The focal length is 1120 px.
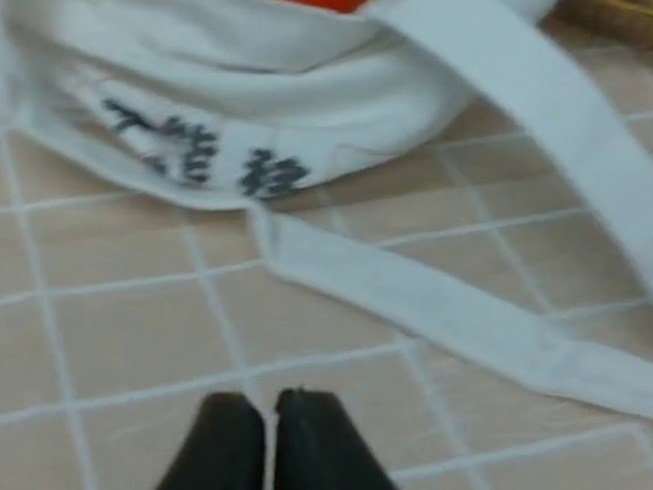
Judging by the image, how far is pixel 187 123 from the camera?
0.33 metres

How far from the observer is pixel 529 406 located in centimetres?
30.9

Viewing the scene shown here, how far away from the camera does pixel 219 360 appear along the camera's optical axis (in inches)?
12.09

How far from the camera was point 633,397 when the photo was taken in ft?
1.01

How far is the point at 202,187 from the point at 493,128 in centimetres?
11.2

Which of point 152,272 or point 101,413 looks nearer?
point 101,413

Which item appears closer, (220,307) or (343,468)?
(343,468)

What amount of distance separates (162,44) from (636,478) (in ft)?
0.58

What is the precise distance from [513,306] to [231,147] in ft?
0.30

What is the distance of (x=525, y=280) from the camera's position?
34.1cm

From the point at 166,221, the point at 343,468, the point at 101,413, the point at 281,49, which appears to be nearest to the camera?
the point at 343,468

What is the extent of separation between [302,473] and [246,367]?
21.1 cm

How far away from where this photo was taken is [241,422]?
10.6 cm

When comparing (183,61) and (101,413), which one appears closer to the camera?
(101,413)

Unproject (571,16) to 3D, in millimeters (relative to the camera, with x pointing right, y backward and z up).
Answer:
(90, -419, 84)

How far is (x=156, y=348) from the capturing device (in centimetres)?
30.7

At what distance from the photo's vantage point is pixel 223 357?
308 millimetres

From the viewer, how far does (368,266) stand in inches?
13.00

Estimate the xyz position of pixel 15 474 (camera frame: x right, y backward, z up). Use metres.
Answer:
(-0.076, -0.275, -0.056)

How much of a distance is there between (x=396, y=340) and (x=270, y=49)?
0.09m

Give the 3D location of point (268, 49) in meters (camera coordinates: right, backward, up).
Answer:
(-0.017, -0.316, 0.056)

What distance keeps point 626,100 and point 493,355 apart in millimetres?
140

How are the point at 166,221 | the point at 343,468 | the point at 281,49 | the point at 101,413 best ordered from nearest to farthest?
the point at 343,468, the point at 101,413, the point at 281,49, the point at 166,221
